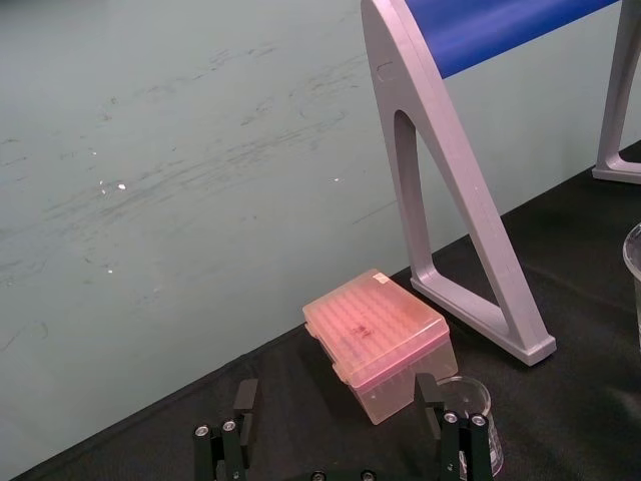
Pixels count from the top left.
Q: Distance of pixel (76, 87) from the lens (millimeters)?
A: Approximately 550 mm.
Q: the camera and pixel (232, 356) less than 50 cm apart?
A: No.
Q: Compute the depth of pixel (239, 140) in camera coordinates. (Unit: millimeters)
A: Roughly 636 mm from the viewpoint.
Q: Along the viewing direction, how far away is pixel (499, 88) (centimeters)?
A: Roughly 73.9 cm from the viewpoint.
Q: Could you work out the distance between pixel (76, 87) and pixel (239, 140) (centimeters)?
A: About 23.4 cm, straight-line.
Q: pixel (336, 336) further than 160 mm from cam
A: Yes.
